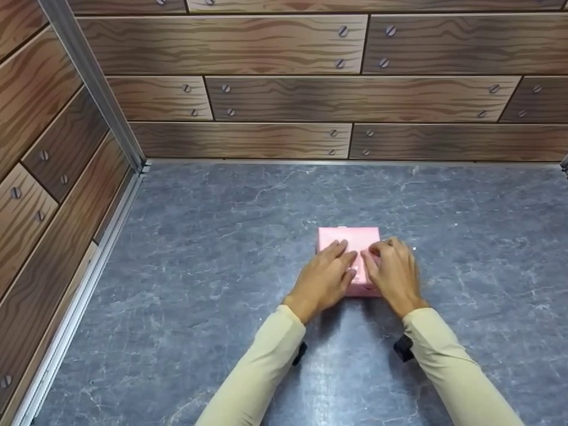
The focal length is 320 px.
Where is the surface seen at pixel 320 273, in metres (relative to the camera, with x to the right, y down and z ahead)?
(0.060, 0.099, 0.525)

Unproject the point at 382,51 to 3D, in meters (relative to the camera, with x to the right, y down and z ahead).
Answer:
(0.206, -0.338, 0.661)

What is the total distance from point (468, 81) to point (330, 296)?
574mm

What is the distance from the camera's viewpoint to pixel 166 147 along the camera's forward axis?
910mm

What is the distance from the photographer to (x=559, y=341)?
1.861 feet

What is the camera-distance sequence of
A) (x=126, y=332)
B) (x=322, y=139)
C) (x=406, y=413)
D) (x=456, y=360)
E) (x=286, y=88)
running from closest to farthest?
(x=456, y=360) → (x=406, y=413) → (x=126, y=332) → (x=286, y=88) → (x=322, y=139)

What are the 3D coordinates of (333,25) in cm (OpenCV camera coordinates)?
(9.8, -37.0, 62.5)

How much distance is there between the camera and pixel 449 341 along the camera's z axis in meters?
0.44

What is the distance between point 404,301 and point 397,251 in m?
0.08

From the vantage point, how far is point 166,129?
86.2cm

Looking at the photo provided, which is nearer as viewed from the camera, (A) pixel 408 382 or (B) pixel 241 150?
(A) pixel 408 382

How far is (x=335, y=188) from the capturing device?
0.81 meters

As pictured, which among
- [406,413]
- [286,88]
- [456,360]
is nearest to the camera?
[456,360]

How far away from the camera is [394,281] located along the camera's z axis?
515 mm

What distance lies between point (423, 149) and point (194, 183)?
2.003 ft

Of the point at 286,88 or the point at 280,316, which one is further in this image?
the point at 286,88

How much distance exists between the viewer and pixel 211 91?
0.76 metres

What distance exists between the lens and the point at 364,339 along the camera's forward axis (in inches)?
23.06

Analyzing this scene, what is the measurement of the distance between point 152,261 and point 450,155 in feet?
2.60

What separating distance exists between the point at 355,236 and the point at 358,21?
42.2cm

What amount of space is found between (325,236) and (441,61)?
443 millimetres

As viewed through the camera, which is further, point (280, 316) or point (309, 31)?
point (309, 31)

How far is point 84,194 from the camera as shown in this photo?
28.97 inches
